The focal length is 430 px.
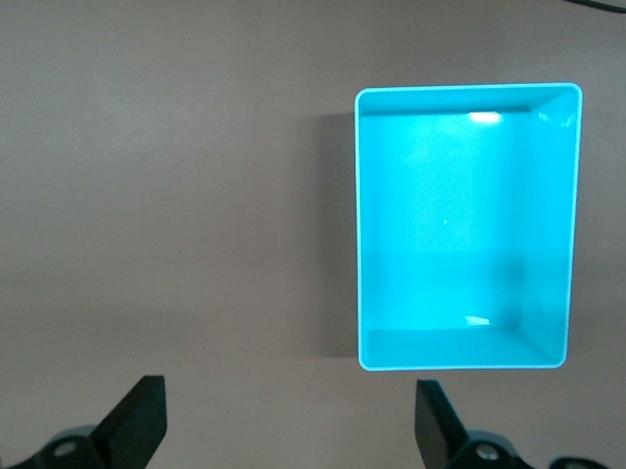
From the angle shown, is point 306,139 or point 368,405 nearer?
point 306,139

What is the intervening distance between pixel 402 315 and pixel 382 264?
0.078 meters

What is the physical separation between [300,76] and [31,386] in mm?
597

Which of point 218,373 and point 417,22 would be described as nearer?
point 417,22

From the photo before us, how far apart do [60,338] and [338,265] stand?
1.374 feet

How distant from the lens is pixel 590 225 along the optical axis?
21.93 inches

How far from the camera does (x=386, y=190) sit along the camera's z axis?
0.565 m

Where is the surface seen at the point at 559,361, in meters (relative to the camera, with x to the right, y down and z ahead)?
(0.285, 0.147, 0.484)

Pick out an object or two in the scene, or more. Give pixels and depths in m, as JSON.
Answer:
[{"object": "bin", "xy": [464, 351], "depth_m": 0.531}]

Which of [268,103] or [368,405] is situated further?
[368,405]

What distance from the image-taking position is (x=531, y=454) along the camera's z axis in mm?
612

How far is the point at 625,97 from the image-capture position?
0.529m

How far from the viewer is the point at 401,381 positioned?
60.6 centimetres

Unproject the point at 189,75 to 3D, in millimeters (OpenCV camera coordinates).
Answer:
(-161, -207, 557)

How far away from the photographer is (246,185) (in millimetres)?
575

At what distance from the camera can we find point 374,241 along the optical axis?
57.6 centimetres

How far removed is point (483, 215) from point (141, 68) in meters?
0.489

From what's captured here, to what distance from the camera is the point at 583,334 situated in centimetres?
58.0
